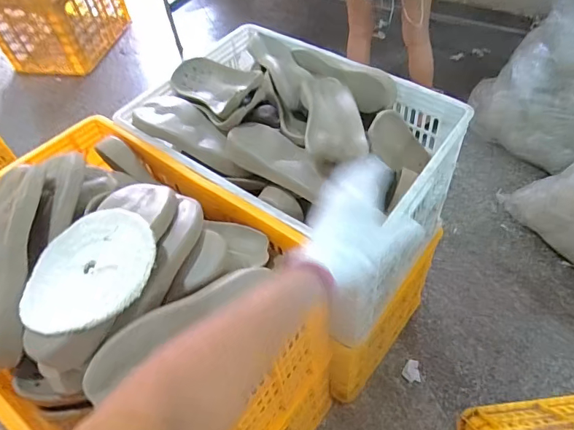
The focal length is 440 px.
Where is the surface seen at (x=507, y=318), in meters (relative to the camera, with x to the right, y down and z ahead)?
(0.768, 0.361, 1.481)

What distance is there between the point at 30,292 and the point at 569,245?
162.4cm

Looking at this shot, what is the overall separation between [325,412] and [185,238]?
893 mm

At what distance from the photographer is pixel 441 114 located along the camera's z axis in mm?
1001

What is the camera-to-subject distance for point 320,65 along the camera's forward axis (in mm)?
1100

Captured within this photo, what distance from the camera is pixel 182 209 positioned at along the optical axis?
2.395 ft

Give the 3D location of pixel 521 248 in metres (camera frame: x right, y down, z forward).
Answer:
(0.906, 0.131, 1.640)

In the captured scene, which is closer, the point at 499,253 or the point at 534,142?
the point at 499,253

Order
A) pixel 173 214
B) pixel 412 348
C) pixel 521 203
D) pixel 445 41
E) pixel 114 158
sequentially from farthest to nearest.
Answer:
1. pixel 445 41
2. pixel 521 203
3. pixel 412 348
4. pixel 114 158
5. pixel 173 214

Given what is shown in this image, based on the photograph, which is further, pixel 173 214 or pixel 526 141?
pixel 526 141

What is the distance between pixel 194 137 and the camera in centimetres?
97.5

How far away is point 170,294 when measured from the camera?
66.8 centimetres

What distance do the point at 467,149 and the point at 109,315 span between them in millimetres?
1907

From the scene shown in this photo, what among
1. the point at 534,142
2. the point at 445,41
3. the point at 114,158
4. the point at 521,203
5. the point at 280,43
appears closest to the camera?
the point at 114,158

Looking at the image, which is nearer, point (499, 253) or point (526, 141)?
point (499, 253)

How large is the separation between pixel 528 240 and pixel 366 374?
86.3cm

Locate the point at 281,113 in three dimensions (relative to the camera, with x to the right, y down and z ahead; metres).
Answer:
(-0.012, -0.222, 0.970)

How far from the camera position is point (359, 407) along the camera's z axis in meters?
1.337

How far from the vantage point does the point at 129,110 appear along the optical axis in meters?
1.042

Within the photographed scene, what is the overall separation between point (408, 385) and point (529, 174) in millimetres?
1153

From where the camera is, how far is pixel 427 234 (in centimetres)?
111.7

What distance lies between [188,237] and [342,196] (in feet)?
0.934

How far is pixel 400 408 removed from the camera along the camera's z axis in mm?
1332
